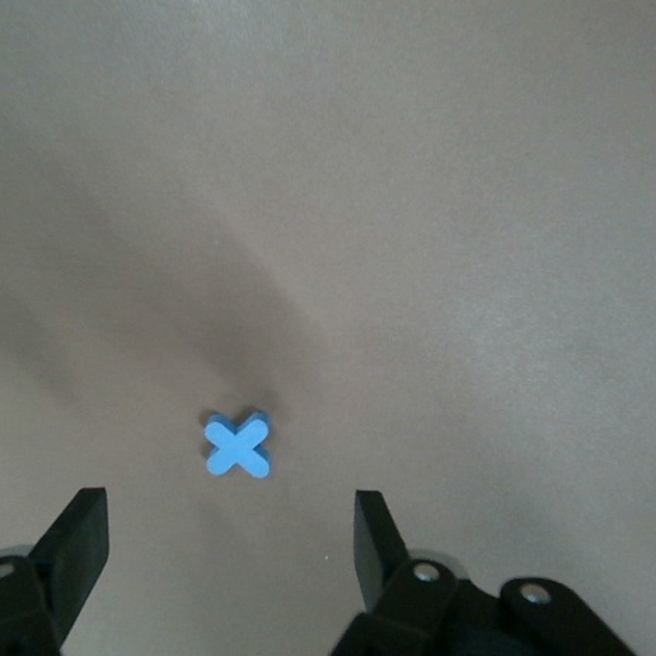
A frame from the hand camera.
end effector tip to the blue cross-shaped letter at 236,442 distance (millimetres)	46
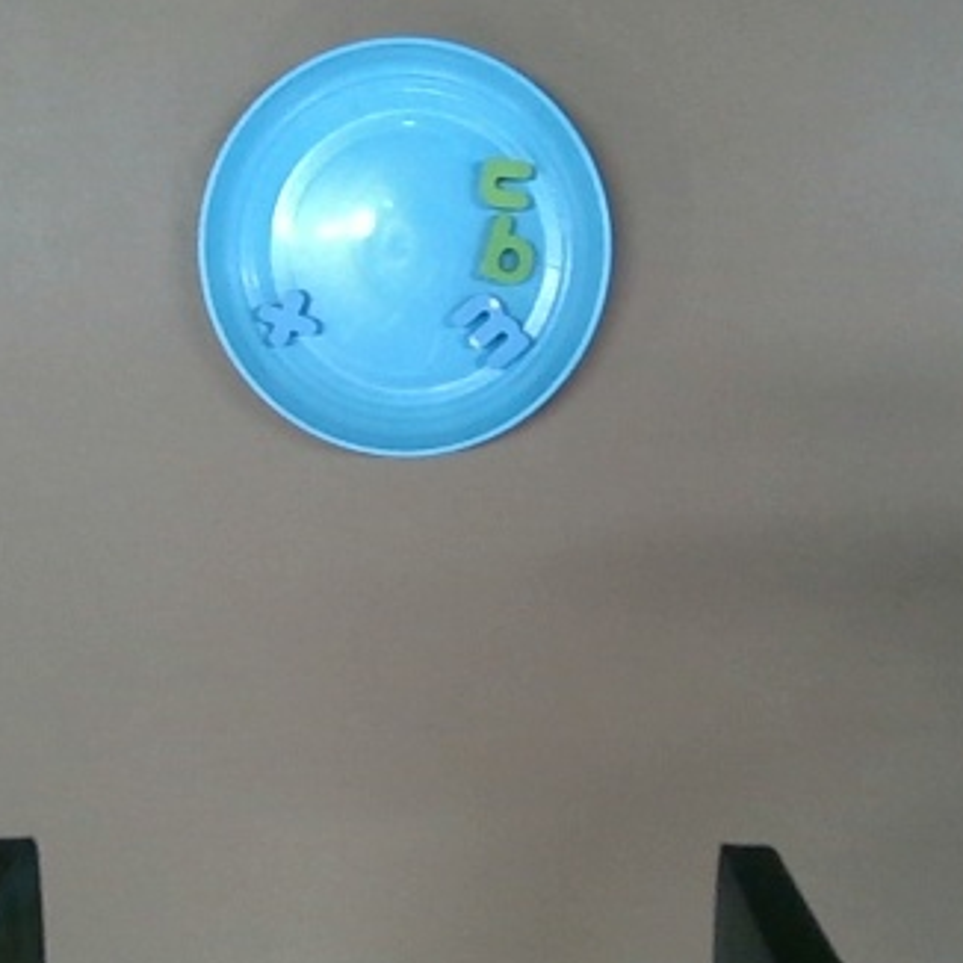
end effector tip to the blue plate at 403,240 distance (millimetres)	444
